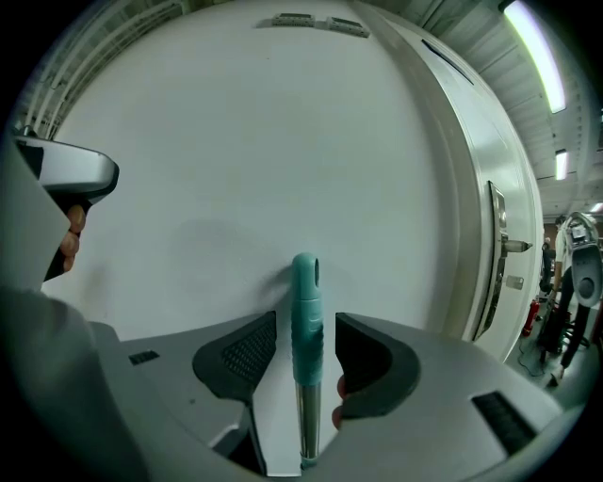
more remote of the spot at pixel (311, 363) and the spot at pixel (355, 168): The spot at pixel (355, 168).
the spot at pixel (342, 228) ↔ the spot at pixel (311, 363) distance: 4.6 inches.
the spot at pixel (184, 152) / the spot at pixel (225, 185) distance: 2.6 inches.
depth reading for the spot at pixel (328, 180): 4.6 inches.
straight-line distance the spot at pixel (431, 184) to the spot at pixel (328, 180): 5.2 inches.
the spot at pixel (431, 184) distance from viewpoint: 5.0 inches.
